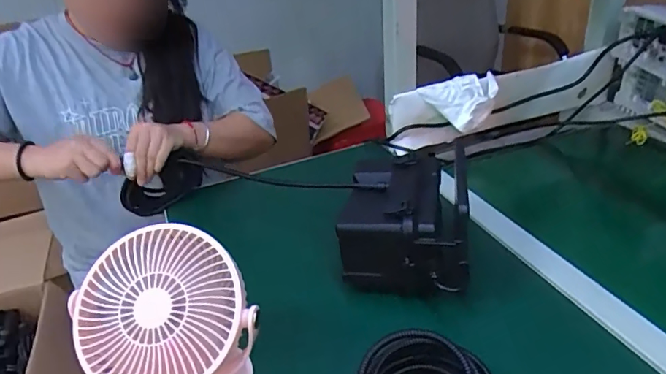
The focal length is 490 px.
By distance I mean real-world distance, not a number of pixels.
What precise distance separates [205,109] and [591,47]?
2.426 ft

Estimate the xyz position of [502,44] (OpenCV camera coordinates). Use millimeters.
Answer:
(728, -615, 2117)

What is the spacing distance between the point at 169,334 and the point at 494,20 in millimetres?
1969

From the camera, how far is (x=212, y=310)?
42.5 cm

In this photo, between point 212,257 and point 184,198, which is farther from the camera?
point 184,198

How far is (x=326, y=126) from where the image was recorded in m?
1.676

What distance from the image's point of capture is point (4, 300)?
0.919m

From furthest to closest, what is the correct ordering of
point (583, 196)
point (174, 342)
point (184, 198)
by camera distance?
point (583, 196)
point (184, 198)
point (174, 342)

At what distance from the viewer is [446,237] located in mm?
512

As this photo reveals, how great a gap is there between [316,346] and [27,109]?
687mm

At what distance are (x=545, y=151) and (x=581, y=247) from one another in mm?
223

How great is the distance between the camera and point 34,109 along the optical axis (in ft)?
2.813

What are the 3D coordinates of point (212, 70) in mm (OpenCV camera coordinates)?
(-220, -212, 893)

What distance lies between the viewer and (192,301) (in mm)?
432

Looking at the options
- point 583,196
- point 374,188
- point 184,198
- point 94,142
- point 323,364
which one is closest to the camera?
point 323,364

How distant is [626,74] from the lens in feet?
3.049

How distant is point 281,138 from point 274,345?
58.8 centimetres

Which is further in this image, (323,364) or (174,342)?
(323,364)

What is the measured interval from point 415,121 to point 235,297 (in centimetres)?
53.1

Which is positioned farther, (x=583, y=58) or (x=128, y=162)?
(x=583, y=58)

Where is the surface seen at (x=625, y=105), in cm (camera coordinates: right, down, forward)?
(57.1, -15.9, 96.0)

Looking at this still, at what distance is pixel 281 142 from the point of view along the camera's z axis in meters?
1.068

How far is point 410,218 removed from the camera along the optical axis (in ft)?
1.704
